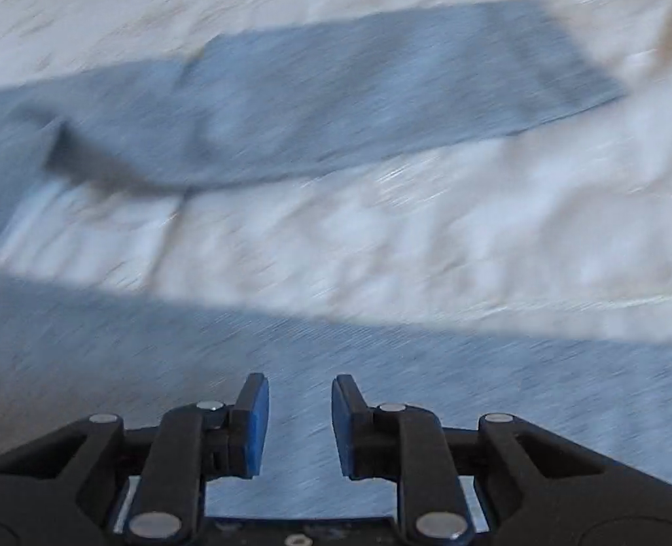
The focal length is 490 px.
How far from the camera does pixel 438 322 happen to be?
0.21m

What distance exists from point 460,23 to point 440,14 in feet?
0.07

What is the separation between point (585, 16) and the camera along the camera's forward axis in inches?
12.55

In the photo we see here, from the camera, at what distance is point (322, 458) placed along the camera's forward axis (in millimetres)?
182

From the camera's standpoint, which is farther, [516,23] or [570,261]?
[516,23]

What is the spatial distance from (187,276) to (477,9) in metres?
0.30

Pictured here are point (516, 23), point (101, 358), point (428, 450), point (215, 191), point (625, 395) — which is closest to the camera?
point (428, 450)

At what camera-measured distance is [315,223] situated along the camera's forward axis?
25.0cm

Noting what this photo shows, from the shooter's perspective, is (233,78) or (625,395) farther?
(233,78)

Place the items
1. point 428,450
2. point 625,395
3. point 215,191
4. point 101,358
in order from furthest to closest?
point 215,191 → point 101,358 → point 625,395 → point 428,450

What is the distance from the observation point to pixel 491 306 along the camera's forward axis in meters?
0.21

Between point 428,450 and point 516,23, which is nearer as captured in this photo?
point 428,450

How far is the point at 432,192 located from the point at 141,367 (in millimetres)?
171

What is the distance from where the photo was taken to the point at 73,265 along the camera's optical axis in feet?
0.84

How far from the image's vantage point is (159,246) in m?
0.26

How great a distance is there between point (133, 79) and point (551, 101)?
1.011 ft

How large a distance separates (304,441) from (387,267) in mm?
91

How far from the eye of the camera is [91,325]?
231 millimetres

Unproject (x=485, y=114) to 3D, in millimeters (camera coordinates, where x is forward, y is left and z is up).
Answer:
(280, -92, 97)

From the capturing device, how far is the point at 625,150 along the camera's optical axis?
0.25m

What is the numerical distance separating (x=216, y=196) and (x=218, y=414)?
19.3 centimetres

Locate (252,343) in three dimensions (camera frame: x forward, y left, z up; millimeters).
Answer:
(219, 38, -32)

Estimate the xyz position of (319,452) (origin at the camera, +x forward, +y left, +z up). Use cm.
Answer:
(18.4, 0.6, -7.1)
